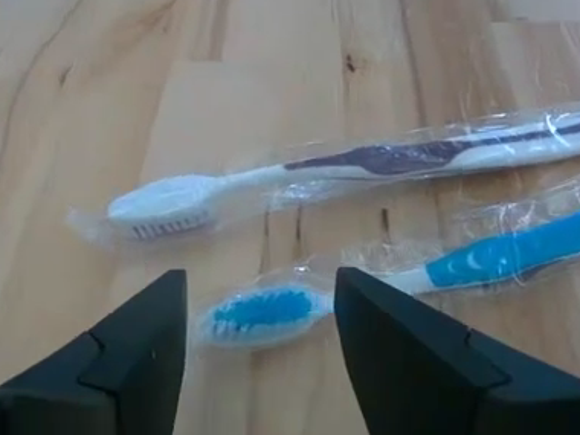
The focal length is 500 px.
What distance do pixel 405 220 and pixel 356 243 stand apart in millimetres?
18

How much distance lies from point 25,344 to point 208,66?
0.126m

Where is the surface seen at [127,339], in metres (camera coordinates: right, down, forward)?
(-0.023, 0.018, 0.069)

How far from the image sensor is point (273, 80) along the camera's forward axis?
195mm

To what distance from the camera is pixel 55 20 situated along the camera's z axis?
8.54 inches

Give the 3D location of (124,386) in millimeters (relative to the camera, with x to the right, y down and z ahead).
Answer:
(-20, 20, 58)

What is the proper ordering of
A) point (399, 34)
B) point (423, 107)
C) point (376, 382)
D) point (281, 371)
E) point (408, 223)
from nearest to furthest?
point (376, 382), point (281, 371), point (408, 223), point (423, 107), point (399, 34)

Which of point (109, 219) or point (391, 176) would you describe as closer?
point (109, 219)

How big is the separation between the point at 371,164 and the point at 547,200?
5.4cm

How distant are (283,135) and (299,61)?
1.61 inches

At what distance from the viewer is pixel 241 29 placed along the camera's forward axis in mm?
213

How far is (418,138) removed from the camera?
7.03 inches

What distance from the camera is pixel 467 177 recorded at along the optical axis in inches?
6.70

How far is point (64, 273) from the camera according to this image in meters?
0.144

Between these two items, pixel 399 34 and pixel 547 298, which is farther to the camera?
pixel 399 34

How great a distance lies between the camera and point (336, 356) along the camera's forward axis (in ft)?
0.441

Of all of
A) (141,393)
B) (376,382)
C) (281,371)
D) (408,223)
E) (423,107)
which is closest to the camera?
(141,393)

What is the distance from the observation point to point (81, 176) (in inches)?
6.52

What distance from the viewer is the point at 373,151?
172 mm

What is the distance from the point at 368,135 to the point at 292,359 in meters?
0.086

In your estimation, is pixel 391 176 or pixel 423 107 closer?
pixel 391 176

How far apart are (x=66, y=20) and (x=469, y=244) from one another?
19.7cm

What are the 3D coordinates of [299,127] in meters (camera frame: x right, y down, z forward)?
(0.003, -0.033, 0.181)
